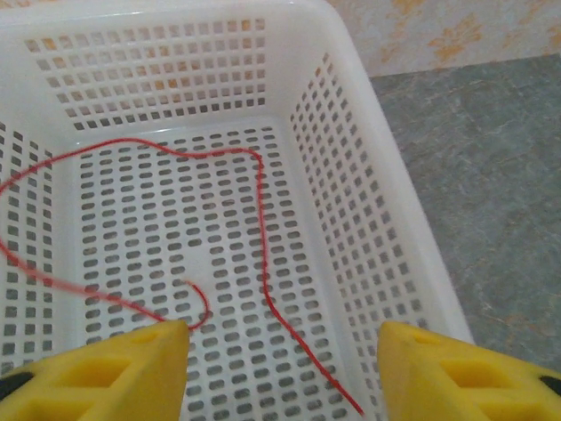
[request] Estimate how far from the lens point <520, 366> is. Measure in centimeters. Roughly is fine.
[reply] 7cm.
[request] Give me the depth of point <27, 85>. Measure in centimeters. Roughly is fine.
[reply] 24cm.
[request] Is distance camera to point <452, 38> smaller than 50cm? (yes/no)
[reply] Yes.
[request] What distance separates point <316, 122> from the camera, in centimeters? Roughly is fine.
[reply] 27cm.
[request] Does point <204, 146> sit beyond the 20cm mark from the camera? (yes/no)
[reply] Yes.
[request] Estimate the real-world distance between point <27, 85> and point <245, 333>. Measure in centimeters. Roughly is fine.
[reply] 24cm.
